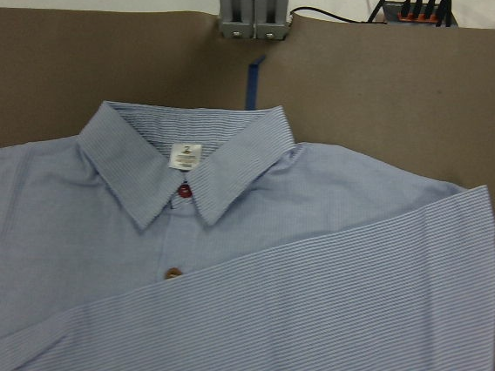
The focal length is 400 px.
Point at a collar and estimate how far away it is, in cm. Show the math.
Position in the image: (117, 136)
Endpoints: (93, 164), (266, 169)
Span in pixels = sqrt((266 - 93)^2 + (169 - 164)^2) = 173 px
Actual span: about 14.9 cm
Depth = focal length * actual span / span in pixels = 400 * 14.9 / 173 = 34.5 cm
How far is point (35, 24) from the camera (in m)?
0.40
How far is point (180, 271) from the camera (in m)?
0.33
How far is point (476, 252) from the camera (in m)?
0.32
